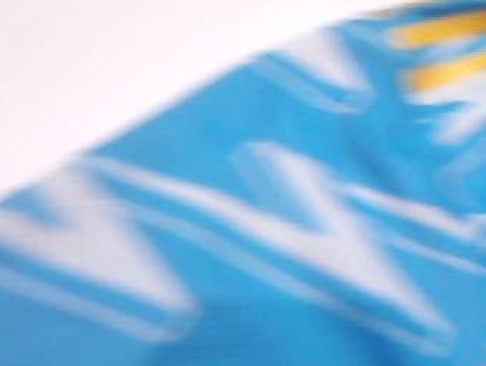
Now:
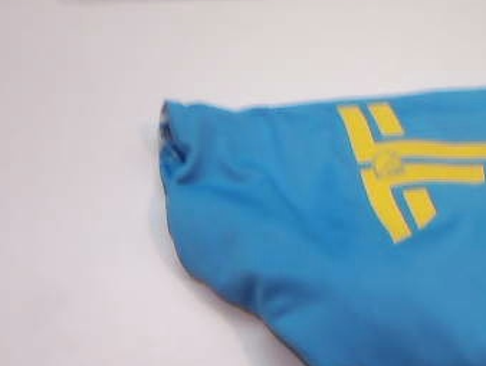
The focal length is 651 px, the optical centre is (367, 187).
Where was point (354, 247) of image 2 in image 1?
out of view
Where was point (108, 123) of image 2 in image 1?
[262, 225]
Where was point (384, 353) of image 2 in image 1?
out of view
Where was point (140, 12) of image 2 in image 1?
out of view
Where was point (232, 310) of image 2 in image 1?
out of view
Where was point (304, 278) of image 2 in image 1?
out of view
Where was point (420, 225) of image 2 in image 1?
out of view
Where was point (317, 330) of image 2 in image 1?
out of view
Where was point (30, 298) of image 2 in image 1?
out of view
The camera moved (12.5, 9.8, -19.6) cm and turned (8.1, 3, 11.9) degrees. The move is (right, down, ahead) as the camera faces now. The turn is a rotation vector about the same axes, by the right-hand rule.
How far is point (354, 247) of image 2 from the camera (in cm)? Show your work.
Same point in image 1: out of view, so can't triangulate
Estimated depth ≈ 36.3 cm
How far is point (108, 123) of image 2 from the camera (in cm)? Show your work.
Same point in image 1: (262, 225)
Lens distortion: small
With the camera's turn undone = (262, 225) rotated by (-8.1, -3, -11.9) degrees = (244, 344)
Shift in y = 344 - 123 = 221 px
Pixels from centre = 344 - 187 = 157 px
Depth = (focal length × move down - pixels from centre × move ahead) / shift = (651 × 9.8 - 157 × (-19.6)) / 221 = (6379.8 - (-3077.2)) / 221 = 9457 / 221 = 42.8 cm
